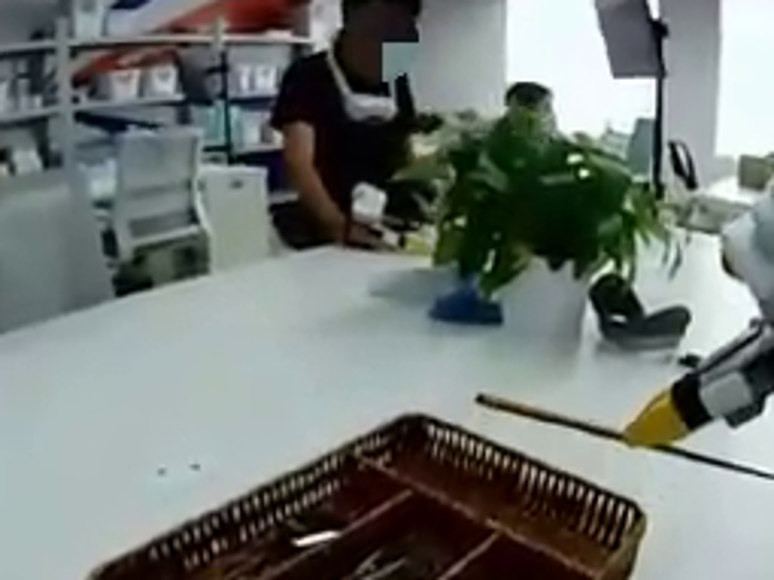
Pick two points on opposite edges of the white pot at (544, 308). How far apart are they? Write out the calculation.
Physical size ≈ 12.7 cm
Edge pixels: (499, 293), (583, 309)
Apparent size = √((583 − 499)² + (309 − 293)²) = 86 px
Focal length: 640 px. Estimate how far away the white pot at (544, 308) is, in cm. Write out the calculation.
Distance = focal length × physical size / apparent size = 640 × 12.7 / 86 = 94.5 cm
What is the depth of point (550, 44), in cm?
459.3
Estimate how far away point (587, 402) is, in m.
0.70
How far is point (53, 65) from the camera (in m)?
3.77
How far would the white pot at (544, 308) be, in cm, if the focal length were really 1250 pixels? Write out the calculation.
Distance = focal length × physical size / apparent size = 1250 × 12.7 / 86 = 184.6 cm
